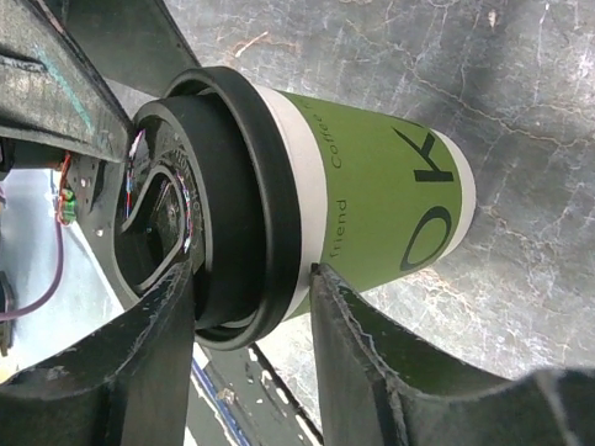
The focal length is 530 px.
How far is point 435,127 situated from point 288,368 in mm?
167

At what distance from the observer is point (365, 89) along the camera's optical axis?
0.26 metres

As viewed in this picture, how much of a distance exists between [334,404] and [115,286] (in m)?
0.44

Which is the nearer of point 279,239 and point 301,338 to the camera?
point 279,239

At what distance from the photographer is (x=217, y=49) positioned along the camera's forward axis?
350 mm

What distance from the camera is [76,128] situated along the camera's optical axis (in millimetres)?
164

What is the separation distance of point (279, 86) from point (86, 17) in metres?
0.11

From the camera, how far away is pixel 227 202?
5.24 inches

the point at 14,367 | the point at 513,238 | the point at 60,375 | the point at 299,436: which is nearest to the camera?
the point at 60,375

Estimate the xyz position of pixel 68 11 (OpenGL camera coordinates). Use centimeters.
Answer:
(-10.4, 9.5, -23.1)

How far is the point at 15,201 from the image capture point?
776 mm

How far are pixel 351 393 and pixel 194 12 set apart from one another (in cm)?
34.4

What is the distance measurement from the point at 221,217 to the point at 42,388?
75 mm

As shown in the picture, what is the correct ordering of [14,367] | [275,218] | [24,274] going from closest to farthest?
[275,218] → [24,274] → [14,367]

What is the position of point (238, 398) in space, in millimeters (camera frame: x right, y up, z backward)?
(-41, -119, -361)

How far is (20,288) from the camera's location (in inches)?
31.32

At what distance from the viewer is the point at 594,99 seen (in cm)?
18.4

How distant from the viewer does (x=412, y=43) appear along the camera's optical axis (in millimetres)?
236

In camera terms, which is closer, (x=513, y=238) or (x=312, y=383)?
(x=513, y=238)

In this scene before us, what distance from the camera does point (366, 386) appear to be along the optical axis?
7.1 cm

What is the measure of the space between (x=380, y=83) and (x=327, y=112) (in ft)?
0.31

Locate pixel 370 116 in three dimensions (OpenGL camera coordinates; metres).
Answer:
(0.025, 0.037, -0.187)

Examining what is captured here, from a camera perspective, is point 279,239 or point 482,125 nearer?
point 279,239
